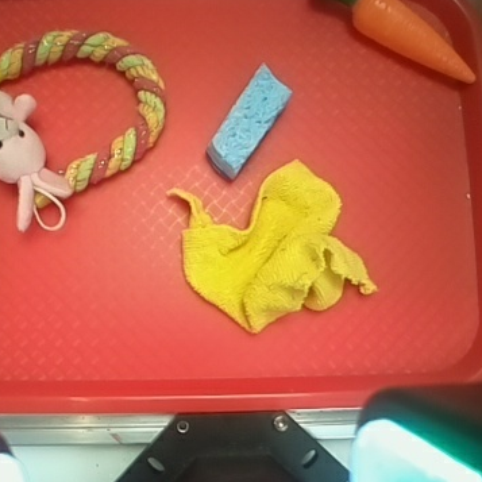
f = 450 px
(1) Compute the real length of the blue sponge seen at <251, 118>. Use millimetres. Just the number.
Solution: 68
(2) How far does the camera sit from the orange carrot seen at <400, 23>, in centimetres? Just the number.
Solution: 27.9
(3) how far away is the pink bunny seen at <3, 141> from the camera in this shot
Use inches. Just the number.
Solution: 9.6
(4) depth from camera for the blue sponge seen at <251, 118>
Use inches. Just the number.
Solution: 10.6
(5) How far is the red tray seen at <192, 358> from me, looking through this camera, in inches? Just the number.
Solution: 11.0
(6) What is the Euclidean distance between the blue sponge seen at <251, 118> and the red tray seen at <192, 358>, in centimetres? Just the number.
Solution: 15.2
